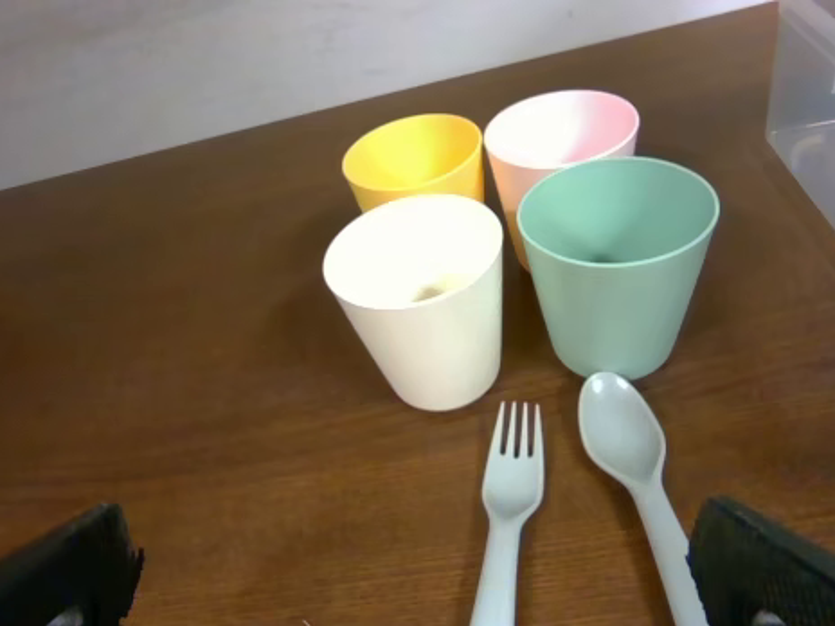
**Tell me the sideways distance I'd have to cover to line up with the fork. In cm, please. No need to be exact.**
Right by 4cm.

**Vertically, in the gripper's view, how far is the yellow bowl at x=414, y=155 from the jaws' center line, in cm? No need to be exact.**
Up by 1cm.

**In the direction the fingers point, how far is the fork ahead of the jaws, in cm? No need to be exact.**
13cm.

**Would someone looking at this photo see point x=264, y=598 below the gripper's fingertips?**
Yes.

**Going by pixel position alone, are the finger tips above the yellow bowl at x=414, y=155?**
No.

